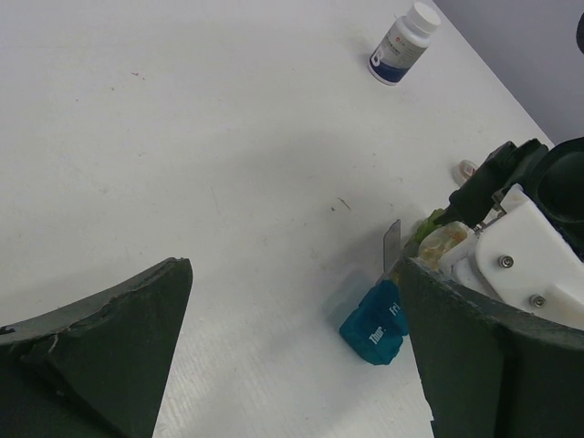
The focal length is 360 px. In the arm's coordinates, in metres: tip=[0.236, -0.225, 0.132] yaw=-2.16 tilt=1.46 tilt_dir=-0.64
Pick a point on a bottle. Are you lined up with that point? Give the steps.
Bottle: at (408, 36)
Where the gripper would land, going straight down: (223, 332)
Error right in the picture ≈ 0.161 m
Error up in the picture ≈ 0.344 m
Picture right, in the arm's axes = (cos(yaw), sin(yaw)) = (cos(-2.16), sin(-2.16)) = (-0.556, -0.831)
Picture up, in the arm's axes = (-sin(yaw), cos(yaw)) = (0.831, -0.556)
Move = error right × picture right + error up × picture up = 0.161 × (-0.556, -0.831) + 0.344 × (0.831, -0.556) = (0.196, -0.325) m
Target = tip + move = (0.236, -0.225) + (0.196, -0.325) = (0.432, -0.550) m
Distance to move = √(0.196² + (-0.325)²) = 0.380 m
Lined up (within 0.02 m)? 0.380 ≥ 0.02, so no
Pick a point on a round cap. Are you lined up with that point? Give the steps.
Round cap: at (422, 15)
Where the gripper would land, going straight down: (223, 332)
Error right in the picture ≈ 0.163 m
Error up in the picture ≈ 0.351 m
Picture right, in the arm's axes = (cos(yaw), sin(yaw)) = (cos(-2.16), sin(-2.16)) = (-0.556, -0.831)
Picture up, in the arm's axes = (-sin(yaw), cos(yaw)) = (0.831, -0.556)
Move = error right × picture right + error up × picture up = 0.163 × (-0.556, -0.831) + 0.351 × (0.831, -0.556) = (0.201, -0.331) m
Target = tip + move = (0.236, -0.225) + (0.201, -0.331) = (0.437, -0.556) m
Distance to move = √(0.201² + (-0.331)²) = 0.387 m
Lined up (within 0.02 m)? 0.387 ≥ 0.02, so no
